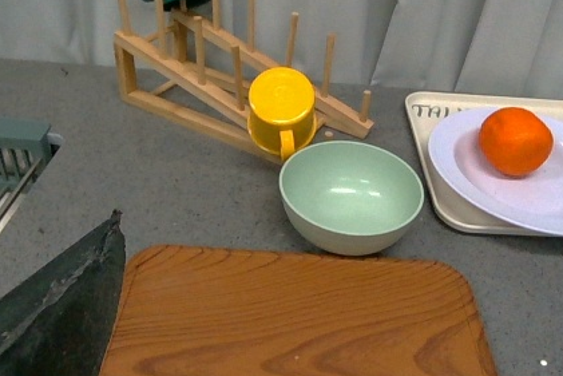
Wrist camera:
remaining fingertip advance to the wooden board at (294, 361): 18.4 centimeters.
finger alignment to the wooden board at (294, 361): Left 0.9 centimeters; down 27.5 centimeters.
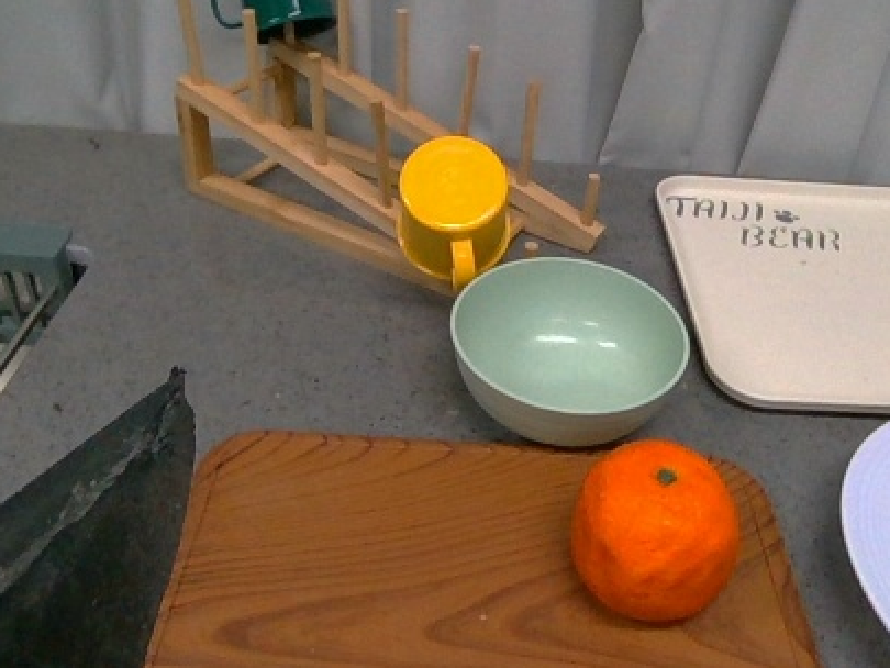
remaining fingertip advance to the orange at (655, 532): 18.1 centimeters.
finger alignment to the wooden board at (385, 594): Left 5.0 centimeters; down 27.4 centimeters.
